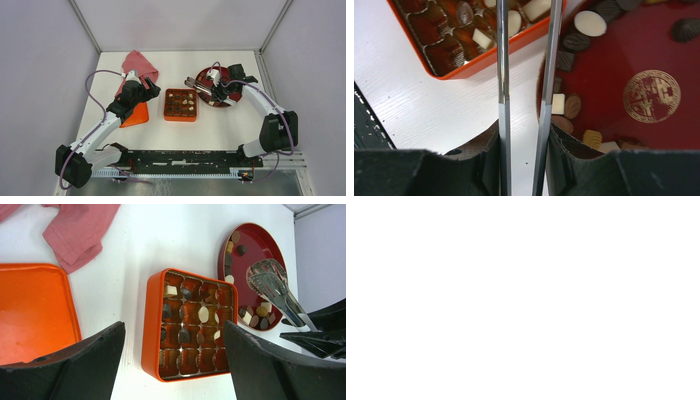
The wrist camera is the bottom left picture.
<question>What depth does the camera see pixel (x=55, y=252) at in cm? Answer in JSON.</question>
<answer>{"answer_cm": 23.8}</answer>
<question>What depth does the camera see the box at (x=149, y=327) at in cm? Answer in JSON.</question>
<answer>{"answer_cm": 29.9}</answer>
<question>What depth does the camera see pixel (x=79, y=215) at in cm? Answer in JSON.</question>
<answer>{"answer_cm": 24.1}</answer>
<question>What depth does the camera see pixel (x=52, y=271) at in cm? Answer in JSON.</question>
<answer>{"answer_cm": 24.5}</answer>
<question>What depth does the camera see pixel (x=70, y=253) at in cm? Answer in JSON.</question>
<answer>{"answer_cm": 25.2}</answer>
